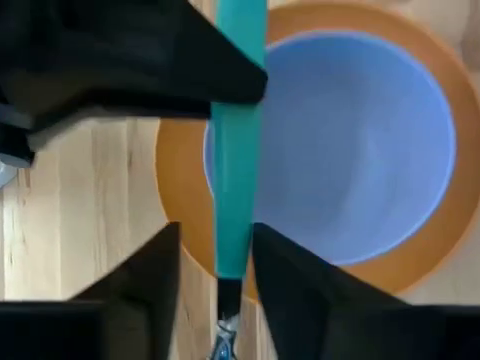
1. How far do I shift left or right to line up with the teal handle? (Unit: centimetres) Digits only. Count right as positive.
0.3
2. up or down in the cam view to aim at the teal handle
up
